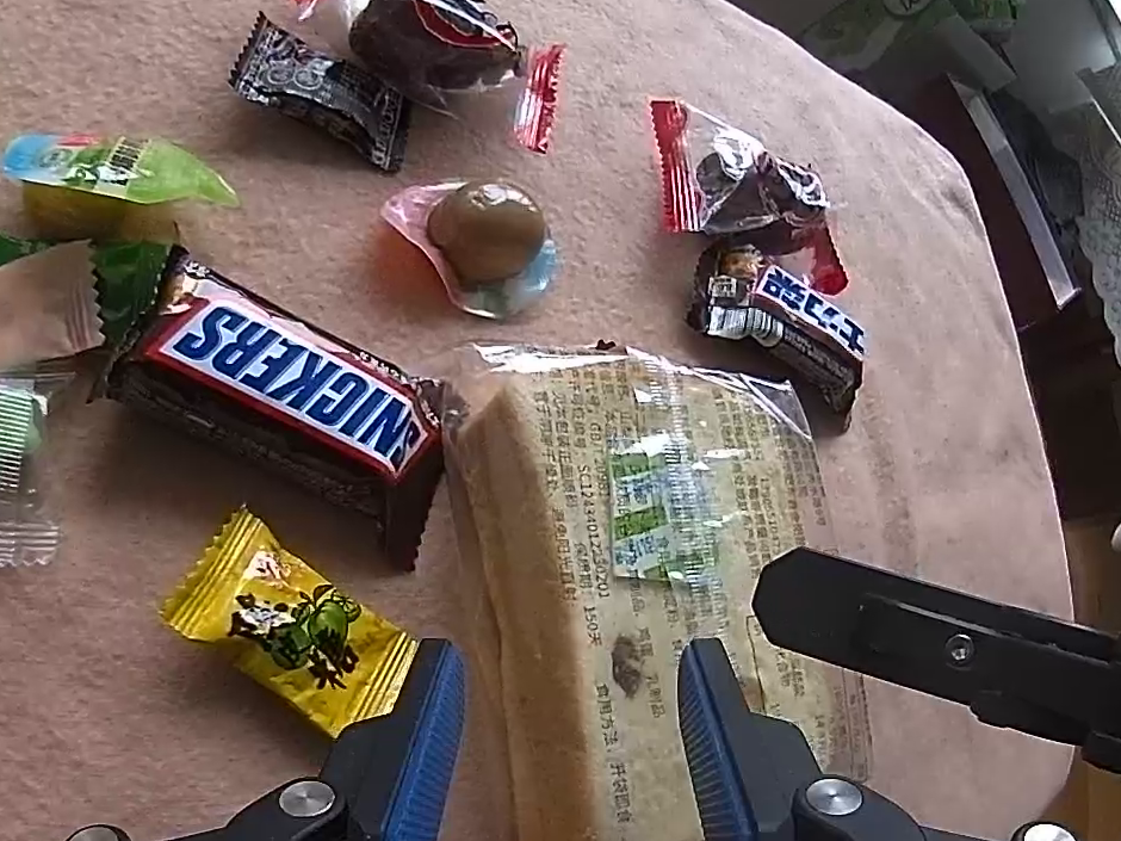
### Quick one: depth of the chocolate ball near (485, 228)? Tell me briefly.
Somewhere near 16.5 centimetres.

### Quick one: depth of the green packet near (128, 271)? Tell me briefly.
Somewhere near 11.8 centimetres.

### the chocolate ball near (485, 228), width
Tell me briefly.
Looks like 2.5 centimetres.

### Estimate, in the real 3D scene, the distance from the chocolate ball near (485, 228) to the green packet near (128, 271). Tell me briefly.
8.2 centimetres

